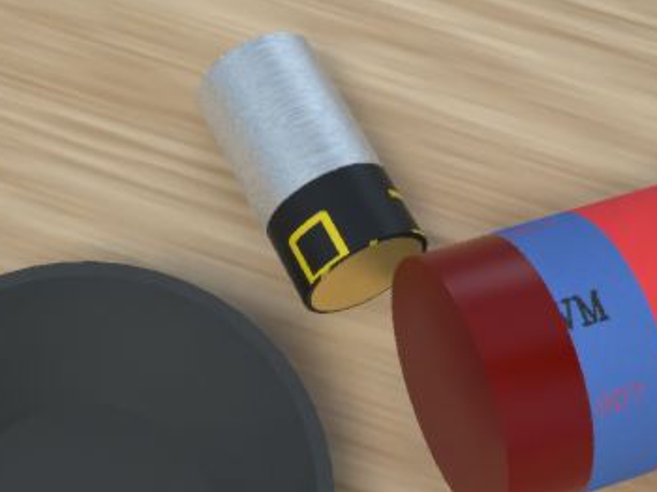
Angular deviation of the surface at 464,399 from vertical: 0°
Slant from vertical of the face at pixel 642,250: 78°
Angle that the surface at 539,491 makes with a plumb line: 10°
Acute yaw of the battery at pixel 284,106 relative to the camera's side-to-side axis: 63°
